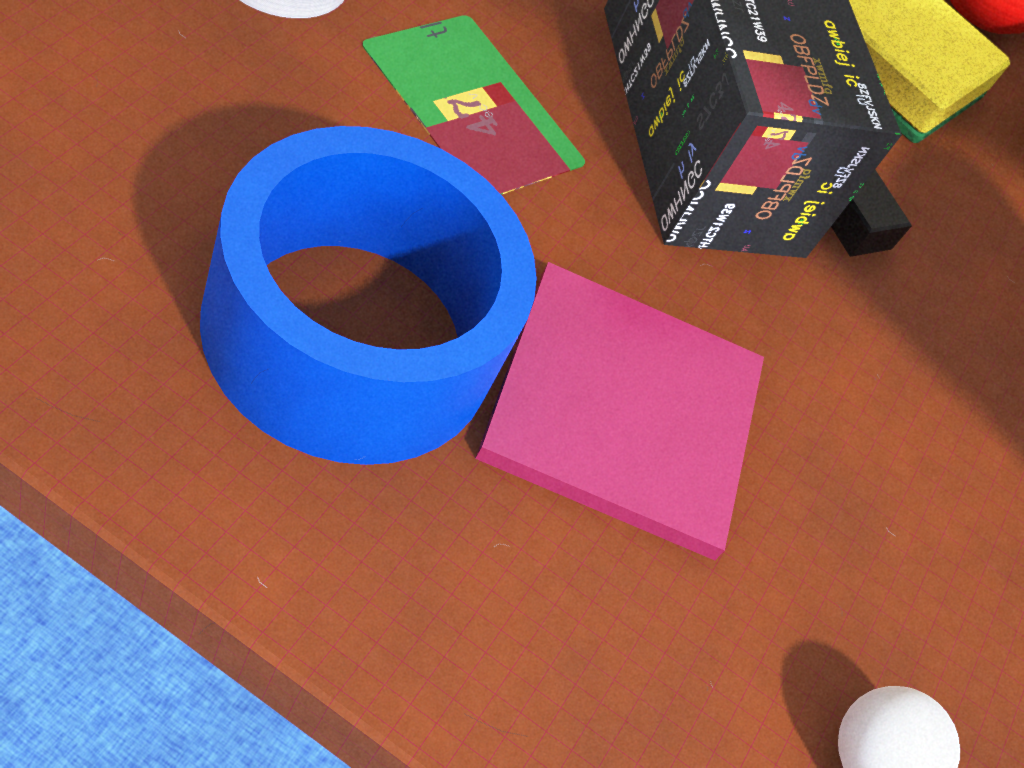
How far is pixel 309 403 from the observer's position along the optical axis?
402mm

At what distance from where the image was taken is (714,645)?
431 millimetres

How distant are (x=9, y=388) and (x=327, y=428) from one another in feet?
0.311

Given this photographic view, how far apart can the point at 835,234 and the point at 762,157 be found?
3.38 inches

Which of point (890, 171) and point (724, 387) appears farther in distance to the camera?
point (890, 171)

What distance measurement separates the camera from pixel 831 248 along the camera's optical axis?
552 mm

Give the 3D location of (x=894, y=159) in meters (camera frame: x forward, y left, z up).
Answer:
(0.597, -0.168, 0.099)

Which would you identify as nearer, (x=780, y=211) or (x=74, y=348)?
(x=74, y=348)

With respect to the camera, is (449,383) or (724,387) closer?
(449,383)

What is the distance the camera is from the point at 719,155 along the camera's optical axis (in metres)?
0.482

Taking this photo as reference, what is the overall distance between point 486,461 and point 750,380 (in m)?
0.108

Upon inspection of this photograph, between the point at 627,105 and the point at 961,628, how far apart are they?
24.5 centimetres

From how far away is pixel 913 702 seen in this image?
0.402 meters

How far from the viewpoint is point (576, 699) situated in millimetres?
405

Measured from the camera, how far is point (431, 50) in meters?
0.541

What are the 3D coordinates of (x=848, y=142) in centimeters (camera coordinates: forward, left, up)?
(48.5, -12.0, 8.6)

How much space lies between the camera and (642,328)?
19.10 inches

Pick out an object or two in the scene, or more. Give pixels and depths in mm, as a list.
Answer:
- card (473,103): 532 mm
